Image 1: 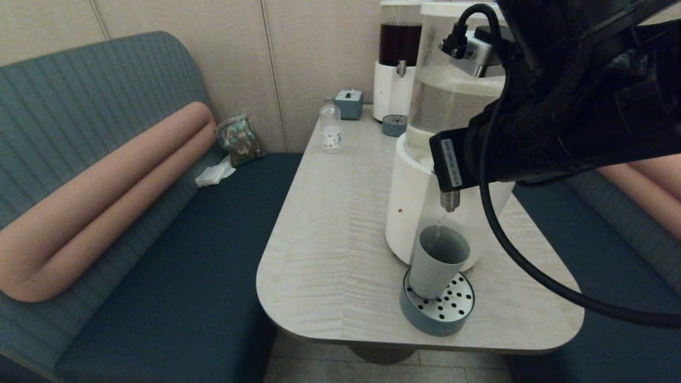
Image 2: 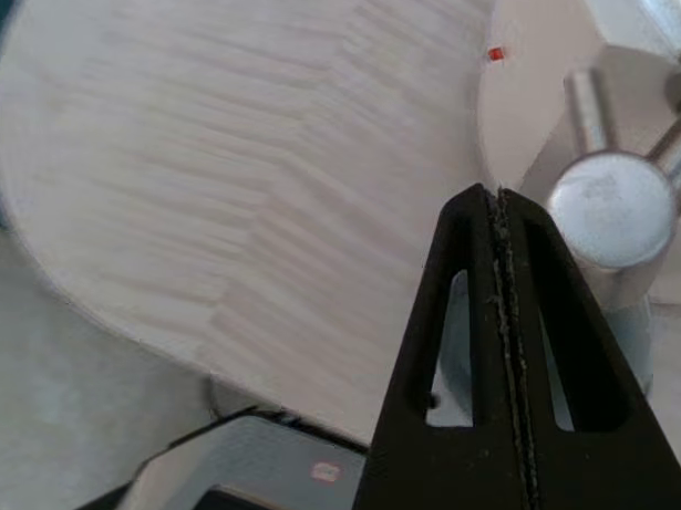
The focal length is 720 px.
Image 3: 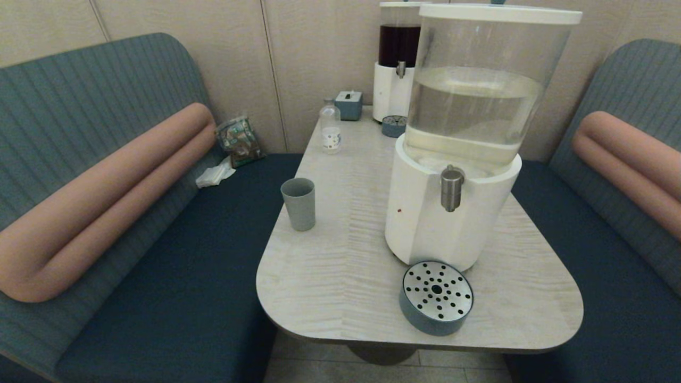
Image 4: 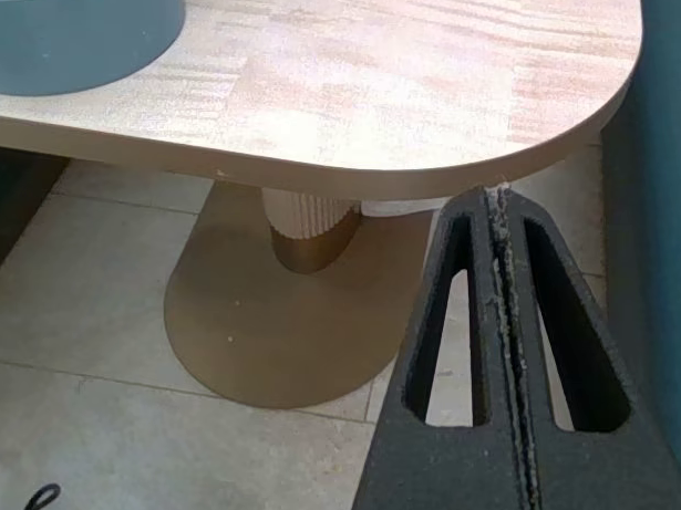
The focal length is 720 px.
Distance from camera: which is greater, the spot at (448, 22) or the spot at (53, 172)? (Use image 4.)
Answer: In terms of distance to the camera, between the spot at (448, 22) and the spot at (53, 172) the larger belongs to the spot at (53, 172).
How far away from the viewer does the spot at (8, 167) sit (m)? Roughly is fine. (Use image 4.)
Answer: Looking through the camera, the spot at (8, 167) is about 1.12 metres away.
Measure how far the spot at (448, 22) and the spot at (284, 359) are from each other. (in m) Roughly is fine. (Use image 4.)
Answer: The distance separating the spot at (448, 22) and the spot at (284, 359) is roughly 0.75 metres.
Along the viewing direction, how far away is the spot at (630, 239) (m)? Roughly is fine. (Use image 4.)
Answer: From where the picture was taken, the spot at (630, 239) is about 0.78 metres away.
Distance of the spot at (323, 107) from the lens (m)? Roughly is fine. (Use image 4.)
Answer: From where the picture was taken, the spot at (323, 107) is about 0.34 metres away.
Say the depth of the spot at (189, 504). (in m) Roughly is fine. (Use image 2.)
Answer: From where the picture was taken, the spot at (189, 504) is about 0.95 metres away.
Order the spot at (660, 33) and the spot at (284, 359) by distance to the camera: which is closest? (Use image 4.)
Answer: Of the spot at (660, 33) and the spot at (284, 359), the one in front from the camera's view is the spot at (660, 33).
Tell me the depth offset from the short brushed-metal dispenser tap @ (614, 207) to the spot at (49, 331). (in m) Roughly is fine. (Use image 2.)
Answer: The spot at (49, 331) is more remote from the camera than the short brushed-metal dispenser tap @ (614, 207) by 1.16 metres.
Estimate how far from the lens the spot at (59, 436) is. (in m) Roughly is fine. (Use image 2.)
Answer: The z-distance from the camera to the spot at (59, 436) is 1.25 metres.
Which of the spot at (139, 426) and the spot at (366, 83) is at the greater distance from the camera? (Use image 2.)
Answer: Between the spot at (139, 426) and the spot at (366, 83), the greater distance from the camera belongs to the spot at (139, 426).
